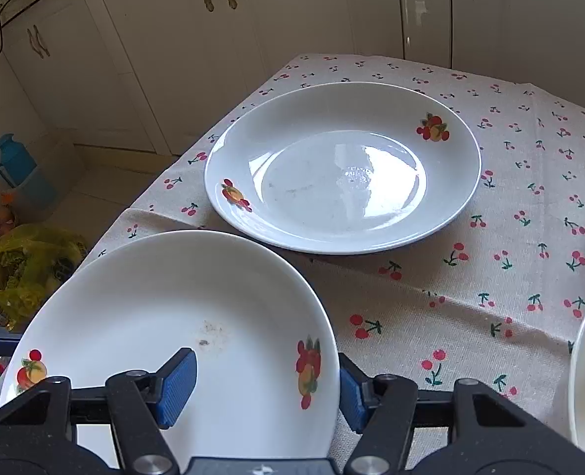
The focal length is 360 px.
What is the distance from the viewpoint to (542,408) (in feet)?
0.43

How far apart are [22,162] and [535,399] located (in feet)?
5.42

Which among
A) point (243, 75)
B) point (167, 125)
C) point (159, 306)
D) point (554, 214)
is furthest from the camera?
point (167, 125)

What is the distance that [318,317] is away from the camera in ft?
0.45

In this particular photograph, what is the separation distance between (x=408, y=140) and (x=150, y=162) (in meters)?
1.17

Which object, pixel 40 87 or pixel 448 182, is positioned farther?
pixel 40 87

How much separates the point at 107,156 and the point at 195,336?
1.44m

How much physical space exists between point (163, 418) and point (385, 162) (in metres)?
0.23

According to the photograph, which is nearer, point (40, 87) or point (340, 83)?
point (340, 83)

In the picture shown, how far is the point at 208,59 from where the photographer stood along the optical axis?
2.632ft

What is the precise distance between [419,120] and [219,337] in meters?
0.21

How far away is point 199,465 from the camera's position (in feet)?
0.17

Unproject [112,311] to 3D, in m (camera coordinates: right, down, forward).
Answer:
(-0.096, 0.038, 0.176)

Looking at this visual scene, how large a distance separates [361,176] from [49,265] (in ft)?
3.34

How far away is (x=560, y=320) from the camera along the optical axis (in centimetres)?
15.8

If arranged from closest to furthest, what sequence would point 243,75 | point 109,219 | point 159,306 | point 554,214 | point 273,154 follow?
point 159,306
point 554,214
point 273,154
point 243,75
point 109,219

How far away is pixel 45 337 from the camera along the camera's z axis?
15.6cm

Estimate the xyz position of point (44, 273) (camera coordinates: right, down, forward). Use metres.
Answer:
(-0.731, 0.092, 0.912)

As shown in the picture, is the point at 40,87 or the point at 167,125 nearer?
the point at 167,125

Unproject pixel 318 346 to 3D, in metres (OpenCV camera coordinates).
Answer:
(0.010, 0.040, 0.133)

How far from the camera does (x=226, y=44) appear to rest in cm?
74.9

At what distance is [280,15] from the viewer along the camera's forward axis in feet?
2.10

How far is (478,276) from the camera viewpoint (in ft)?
0.62
